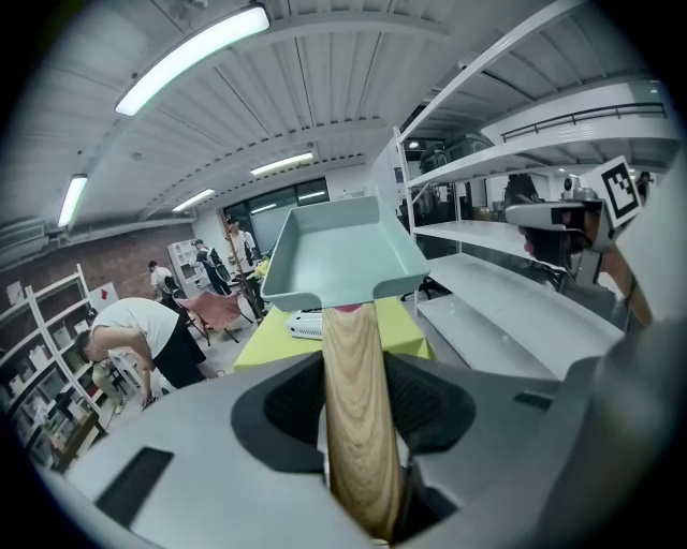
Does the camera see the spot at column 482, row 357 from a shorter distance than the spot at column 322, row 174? Yep.
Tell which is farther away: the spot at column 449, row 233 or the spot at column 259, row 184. spot at column 259, row 184
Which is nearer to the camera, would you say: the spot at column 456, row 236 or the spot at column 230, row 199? spot at column 456, row 236
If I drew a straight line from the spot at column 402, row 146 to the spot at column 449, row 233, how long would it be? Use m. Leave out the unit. 0.94
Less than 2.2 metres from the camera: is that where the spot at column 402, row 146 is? Yep.
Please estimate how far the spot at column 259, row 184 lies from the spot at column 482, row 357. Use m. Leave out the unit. 5.69
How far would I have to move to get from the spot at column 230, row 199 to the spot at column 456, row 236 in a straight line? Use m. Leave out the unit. 5.61
